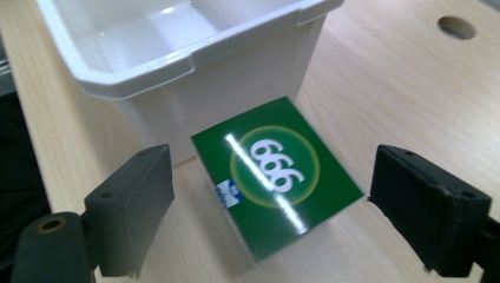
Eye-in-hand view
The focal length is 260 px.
In the frame, the bin at column 191, row 60 relative to the green box at column 285, row 186 is on the left.
Sliding the green box at column 285, row 186 over to the bin at column 191, row 60 would move it in the image in this vertical direction: up.
